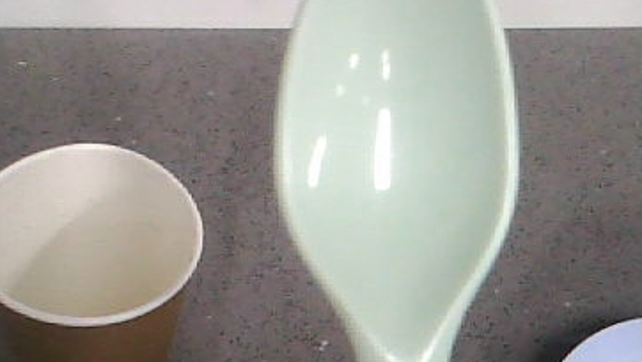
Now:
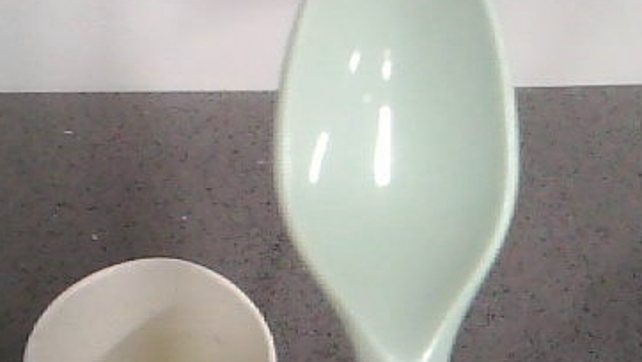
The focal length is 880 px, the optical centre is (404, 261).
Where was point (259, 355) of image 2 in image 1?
[189, 232]
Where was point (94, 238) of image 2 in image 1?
hidden
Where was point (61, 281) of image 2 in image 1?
hidden
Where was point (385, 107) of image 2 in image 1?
moved
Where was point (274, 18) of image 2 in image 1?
out of view
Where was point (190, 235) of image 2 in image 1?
hidden
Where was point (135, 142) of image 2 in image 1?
[88, 74]
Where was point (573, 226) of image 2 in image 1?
hidden
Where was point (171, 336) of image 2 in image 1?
[110, 224]
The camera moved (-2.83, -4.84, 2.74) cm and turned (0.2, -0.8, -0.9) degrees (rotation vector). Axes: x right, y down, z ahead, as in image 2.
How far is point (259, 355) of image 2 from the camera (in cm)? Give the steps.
Same point in image 1: (189, 232)
Lens distortion: small
Corrected for the turn = (189, 232) rotated by (-0.2, 0.8, 0.9) degrees = (202, 232)
Parallax in y = 232 - 355 = -123 px
Pixels from centre = 232 - 261 = -29 px
Depth = (focal length * move down - pixels from centre * move ahead) / parallax = (880 * (-4.84) - (-29) * 2.74) / (-123) = (-4259.2 - (-79.46)) / (-123) = -4179.74 / (-123) = 34.0 cm
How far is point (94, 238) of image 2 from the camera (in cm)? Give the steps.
Same point in image 1: hidden, so can't triangulate
Depth by eye ≈ 49.6 cm
